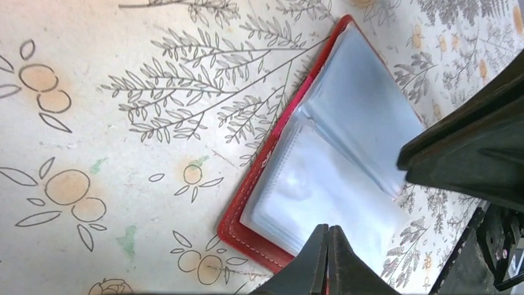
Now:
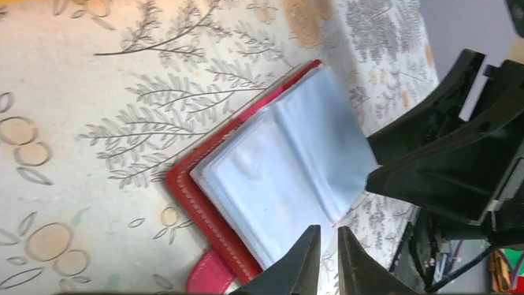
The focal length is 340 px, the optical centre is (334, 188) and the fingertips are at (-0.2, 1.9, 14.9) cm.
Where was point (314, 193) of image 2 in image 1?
[360, 167]
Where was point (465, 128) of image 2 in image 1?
out of view
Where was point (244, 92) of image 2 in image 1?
[282, 52]
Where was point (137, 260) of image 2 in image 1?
[155, 215]
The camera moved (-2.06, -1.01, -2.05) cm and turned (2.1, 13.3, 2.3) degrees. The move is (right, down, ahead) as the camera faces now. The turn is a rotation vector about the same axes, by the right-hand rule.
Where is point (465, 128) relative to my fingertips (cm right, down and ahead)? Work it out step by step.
Same point in image 1: out of view, so can't triangulate
Estimated depth ~ 21.0 cm
Right of the camera = (x - centre x) * depth / focal length = (465 - 334) * 21.0 / 340 = 8.1 cm
Down from the camera = (y - centre y) * depth / focal length = (128 - 188) * 21.0 / 340 = -3.7 cm
From the fingertips = (right, down, depth) - fingertips = (8.1, -3.7, 21.0) - (-0.2, 1.9, 14.9) = (8.3, -5.6, 6.1) cm
Between the fingers? no
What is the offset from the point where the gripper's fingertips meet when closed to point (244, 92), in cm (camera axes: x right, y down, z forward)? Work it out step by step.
Same point in image 1: (282, 52)
Lens distortion: small
Corrected for the turn = (282, 52) rotated by (-2.1, -13.3, -2.3) degrees = (192, 62)
Disparity in x = 192 - 244 = -52 px
Pixels from centre = 192 - 334 = -142 px
Depth = (focal length * move right - pixels from centre * move ahead) / disparity = (340 * (-2.06) - (-142) * (-2.05)) / (-52) = (-700.4 - 291.1) / (-52) = -991.5 / (-52) = 19.1 cm
Right of the camera = (x - centre x) * depth / focal length = (244 - 334) * 19.1 / 340 = -5.1 cm
Down from the camera = (y - centre y) * depth / focal length = (92 - 188) * 19.1 / 340 = -5.4 cm
From the fingertips = (right, down, depth) - fingertips = (-5.1, -5.4, 19.1) - (-0.2, 1.9, 14.9) = (-4.9, -7.3, 4.2) cm
Between the fingers? no
